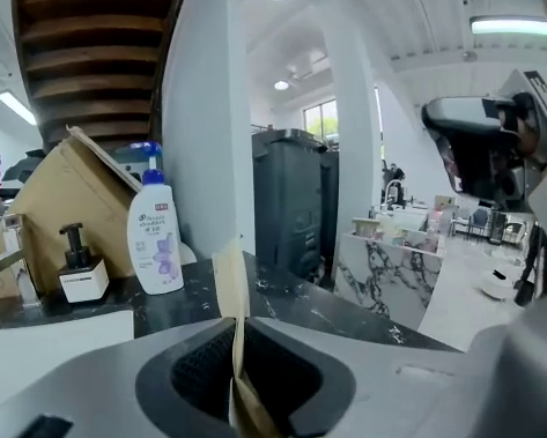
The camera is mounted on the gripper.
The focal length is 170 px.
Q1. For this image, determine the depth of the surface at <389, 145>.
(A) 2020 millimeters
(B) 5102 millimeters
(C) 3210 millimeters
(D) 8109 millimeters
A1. B

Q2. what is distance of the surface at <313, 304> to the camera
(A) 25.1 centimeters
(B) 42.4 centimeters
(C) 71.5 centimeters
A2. A

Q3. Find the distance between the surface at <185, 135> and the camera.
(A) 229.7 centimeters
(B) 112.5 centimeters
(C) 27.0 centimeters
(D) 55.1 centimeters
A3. B

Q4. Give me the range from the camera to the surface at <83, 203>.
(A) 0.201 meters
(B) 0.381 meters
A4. A

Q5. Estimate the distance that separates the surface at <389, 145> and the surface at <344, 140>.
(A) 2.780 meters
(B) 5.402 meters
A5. B

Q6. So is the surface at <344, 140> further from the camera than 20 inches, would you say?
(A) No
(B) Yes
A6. B

